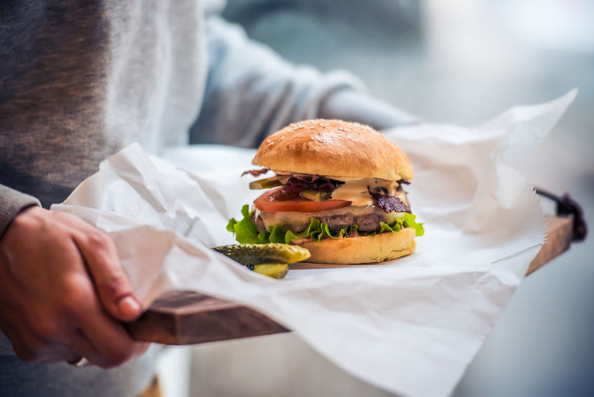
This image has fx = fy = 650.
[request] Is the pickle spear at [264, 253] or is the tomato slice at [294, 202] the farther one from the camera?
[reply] the tomato slice
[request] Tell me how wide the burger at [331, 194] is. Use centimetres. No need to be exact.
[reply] 12 centimetres
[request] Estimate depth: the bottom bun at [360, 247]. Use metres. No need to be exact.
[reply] 0.44 metres
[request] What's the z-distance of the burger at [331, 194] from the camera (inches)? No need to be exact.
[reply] 18 inches
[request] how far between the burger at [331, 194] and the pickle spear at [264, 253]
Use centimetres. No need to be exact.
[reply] 8 centimetres
